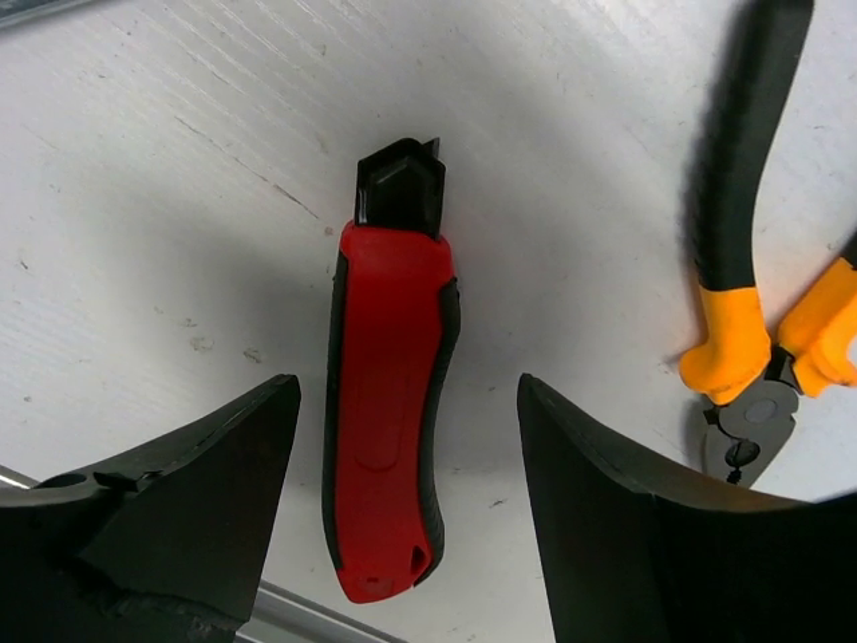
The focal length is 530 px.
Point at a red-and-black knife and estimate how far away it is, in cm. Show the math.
Pixel: (394, 315)
Edge pixels: (328, 365), (445, 374)
Size in the image = √((445 - 328)² + (374 - 365)²) = 117 px
Actual size ≈ 3.1 cm
Distance from the camera = focal length × actual size / size in the image = 530 × 3.1 / 117 = 14.0 cm
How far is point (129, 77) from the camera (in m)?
0.11
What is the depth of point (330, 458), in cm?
15.5
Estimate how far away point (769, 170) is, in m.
0.12
